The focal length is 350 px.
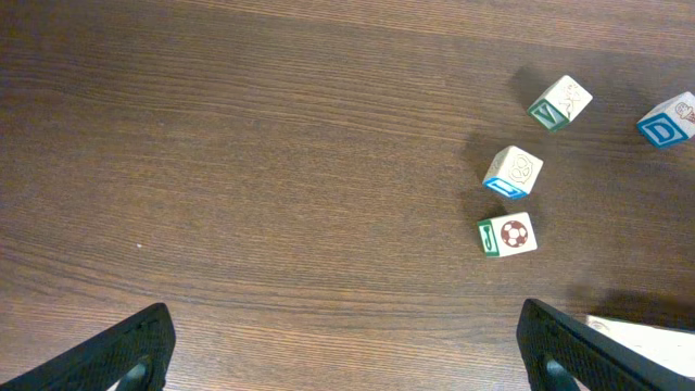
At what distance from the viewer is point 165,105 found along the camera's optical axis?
1.046ft

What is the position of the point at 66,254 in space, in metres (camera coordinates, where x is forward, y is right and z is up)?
(0.295, -0.238, -0.049)

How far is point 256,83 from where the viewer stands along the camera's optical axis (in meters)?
0.32

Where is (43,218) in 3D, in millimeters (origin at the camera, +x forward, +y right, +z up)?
(300, -262, -19)

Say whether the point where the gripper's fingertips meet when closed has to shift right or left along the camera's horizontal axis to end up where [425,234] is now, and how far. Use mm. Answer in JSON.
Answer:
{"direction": "right", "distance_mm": 67}

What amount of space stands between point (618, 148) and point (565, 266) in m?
0.12

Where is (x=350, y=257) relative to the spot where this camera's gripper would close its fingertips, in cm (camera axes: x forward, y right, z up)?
(20.3, 0.3, -1.8)

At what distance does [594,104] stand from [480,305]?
21.6cm

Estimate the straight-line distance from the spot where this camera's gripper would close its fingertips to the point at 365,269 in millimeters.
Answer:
204

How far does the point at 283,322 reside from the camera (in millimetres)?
289

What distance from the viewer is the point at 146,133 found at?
0.31 m

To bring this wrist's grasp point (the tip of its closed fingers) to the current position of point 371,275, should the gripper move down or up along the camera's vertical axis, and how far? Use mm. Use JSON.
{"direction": "down", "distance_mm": 32}

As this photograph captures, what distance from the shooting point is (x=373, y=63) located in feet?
1.08

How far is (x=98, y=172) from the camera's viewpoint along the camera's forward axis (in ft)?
1.01

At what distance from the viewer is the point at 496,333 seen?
0.29m

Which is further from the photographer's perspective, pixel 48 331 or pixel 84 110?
pixel 84 110

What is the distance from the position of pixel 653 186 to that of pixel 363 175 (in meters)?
0.26

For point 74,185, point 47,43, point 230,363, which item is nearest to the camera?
point 230,363

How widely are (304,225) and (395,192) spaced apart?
8.4 cm

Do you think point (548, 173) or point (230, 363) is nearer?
point (230, 363)

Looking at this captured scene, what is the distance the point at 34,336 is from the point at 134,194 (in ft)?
0.44

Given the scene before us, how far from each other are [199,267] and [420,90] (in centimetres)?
25.0

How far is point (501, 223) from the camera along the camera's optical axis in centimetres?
27.4

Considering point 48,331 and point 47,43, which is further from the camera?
point 47,43

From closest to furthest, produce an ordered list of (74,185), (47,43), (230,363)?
1. (230,363)
2. (74,185)
3. (47,43)

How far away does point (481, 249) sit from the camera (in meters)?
0.30

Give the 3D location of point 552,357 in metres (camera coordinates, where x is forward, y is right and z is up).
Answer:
(0.080, 0.047, -0.037)
